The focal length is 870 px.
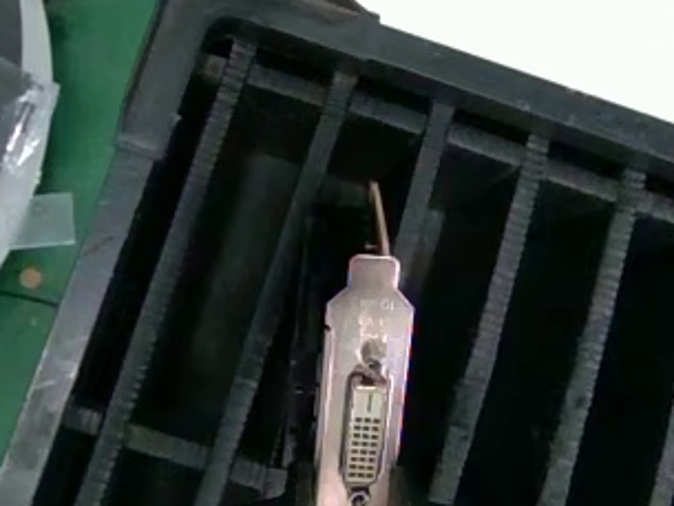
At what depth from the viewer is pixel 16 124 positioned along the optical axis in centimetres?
84.8

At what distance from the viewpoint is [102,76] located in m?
1.08

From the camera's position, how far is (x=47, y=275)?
42.13 inches

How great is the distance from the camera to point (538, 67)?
47.1cm
